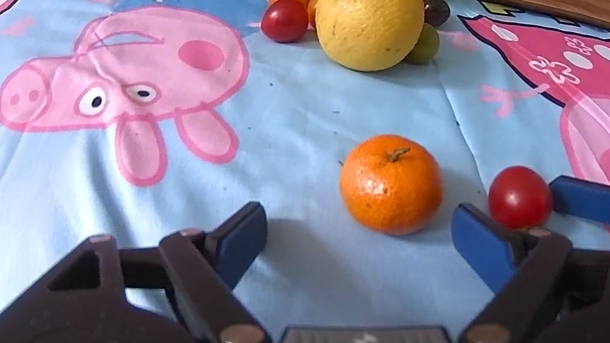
| width of the mandarin | 3.9 cm. |
| depth reading for the mandarin | 14.7 cm. |
